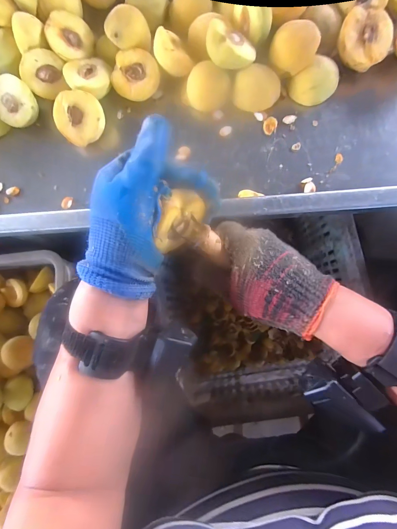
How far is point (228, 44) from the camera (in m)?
0.319
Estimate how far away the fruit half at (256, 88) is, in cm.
34.5
